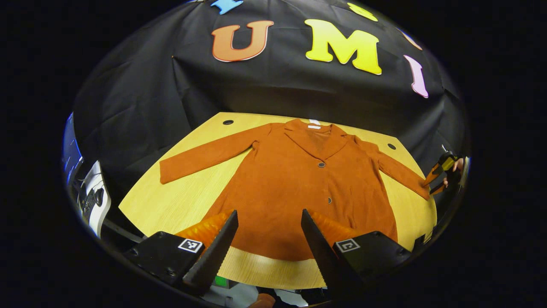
Operator: which is deeper the surface at x=250, y=235 or the jacket at x=299, y=188
Robot: the jacket at x=299, y=188
Operator: Tell me: the surface at x=314, y=63 or the surface at x=181, y=108, which is nearer the camera?
Robot: the surface at x=314, y=63
Operator: So how much further back is the surface at x=211, y=141 than the surface at x=192, y=210, then? A rough figure will do.
Robot: 0.22 m
Operator: Taking depth into account, what's the distance between the counter at x=171, y=205 and the jacket at x=299, y=188? A rough figure will do.
Robot: 0.33 m
Operator: The surface at x=250, y=235 from the surface at x=181, y=108, distance? A rough figure will do.
Robot: 0.83 m
